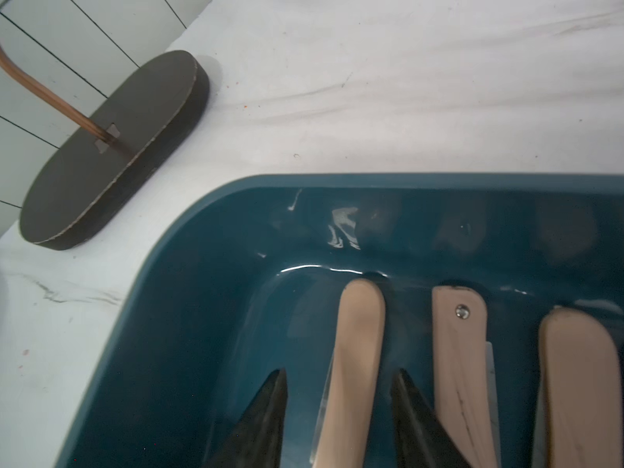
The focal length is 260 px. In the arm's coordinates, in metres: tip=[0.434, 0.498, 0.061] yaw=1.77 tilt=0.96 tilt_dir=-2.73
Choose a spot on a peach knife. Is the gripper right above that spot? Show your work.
Peach knife: at (358, 323)
Where the gripper would land: (353, 382)
Error right in the picture ≈ 0.003 m
Error up in the picture ≈ 0.023 m
Picture right, in the arm's axes = (cos(yaw), sin(yaw)) = (cos(1.77), sin(1.77)) = (-0.198, 0.980)
Picture up, in the arm's axes = (-sin(yaw), cos(yaw)) = (-0.980, -0.198)
Move = error right × picture right + error up × picture up = 0.003 × (-0.198, 0.980) + 0.023 × (-0.980, -0.198) = (-0.023, -0.002) m
New position = tip + move = (0.434, 0.498) + (-0.023, -0.002) = (0.411, 0.496) m
Length of the move = √((-0.023)² + (-0.002)²) = 0.023 m
Lined up (within 0.02 m)? 0.023 ≥ 0.02, so no
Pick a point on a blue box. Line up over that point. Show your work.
Blue box: at (216, 227)
Where the gripper would land: (353, 382)
Error right in the picture ≈ -0.051 m
Error up in the picture ≈ 0.056 m
Picture right, in the arm's axes = (cos(yaw), sin(yaw)) = (cos(1.77), sin(1.77)) = (-0.198, 0.980)
Picture up, in the arm's axes = (-sin(yaw), cos(yaw)) = (-0.980, -0.198)
Move = error right × picture right + error up × picture up = -0.051 × (-0.198, 0.980) + 0.056 × (-0.980, -0.198) = (-0.045, -0.061) m
New position = tip + move = (0.434, 0.498) + (-0.045, -0.061) = (0.389, 0.437) m
Length of the move = √((-0.045)² + (-0.061)²) = 0.076 m
Already lined up (within 0.02 m)? 0.076 ≥ 0.02, so no
